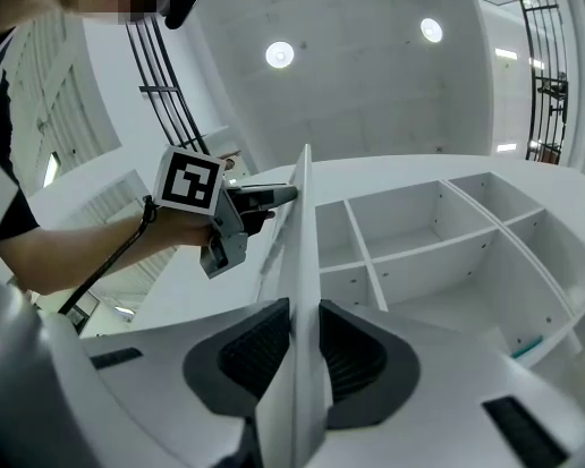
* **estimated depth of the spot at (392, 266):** 39.1cm
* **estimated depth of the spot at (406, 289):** 45.7cm
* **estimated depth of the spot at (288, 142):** 434.5cm
